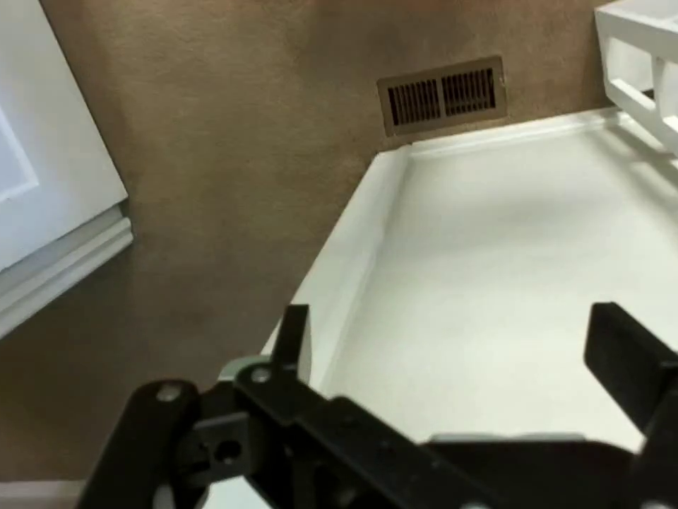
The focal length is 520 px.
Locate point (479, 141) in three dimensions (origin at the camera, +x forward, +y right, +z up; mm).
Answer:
(1181, 324, 259)

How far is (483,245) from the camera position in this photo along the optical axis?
0.689 meters

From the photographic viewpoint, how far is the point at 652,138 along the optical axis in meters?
0.921

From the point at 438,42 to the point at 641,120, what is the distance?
519 millimetres

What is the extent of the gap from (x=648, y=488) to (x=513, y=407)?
0.356m

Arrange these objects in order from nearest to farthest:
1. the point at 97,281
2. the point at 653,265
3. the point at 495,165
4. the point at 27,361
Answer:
the point at 653,265, the point at 495,165, the point at 97,281, the point at 27,361

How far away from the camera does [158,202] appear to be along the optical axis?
5.198 feet

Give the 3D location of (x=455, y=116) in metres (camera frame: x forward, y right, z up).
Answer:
(1.280, 0.291, 0.343)

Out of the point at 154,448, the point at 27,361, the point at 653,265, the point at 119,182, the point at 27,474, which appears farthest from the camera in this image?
the point at 27,474

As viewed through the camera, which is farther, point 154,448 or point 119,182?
point 119,182

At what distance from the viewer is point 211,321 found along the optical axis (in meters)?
1.744

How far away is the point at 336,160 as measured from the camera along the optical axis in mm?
1399

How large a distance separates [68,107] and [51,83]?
0.074 metres

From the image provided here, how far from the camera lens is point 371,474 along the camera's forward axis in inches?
3.13

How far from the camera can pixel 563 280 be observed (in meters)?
0.557

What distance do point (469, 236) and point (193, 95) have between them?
3.236 ft

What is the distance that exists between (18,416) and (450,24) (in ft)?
7.156

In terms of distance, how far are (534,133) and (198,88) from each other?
2.850ft

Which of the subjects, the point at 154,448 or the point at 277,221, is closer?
the point at 154,448

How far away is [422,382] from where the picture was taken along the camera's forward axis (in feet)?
1.512

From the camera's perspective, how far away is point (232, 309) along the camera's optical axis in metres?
1.703

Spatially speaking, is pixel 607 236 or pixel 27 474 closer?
pixel 607 236

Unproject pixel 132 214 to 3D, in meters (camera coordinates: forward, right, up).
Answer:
(1.622, -0.637, 0.123)
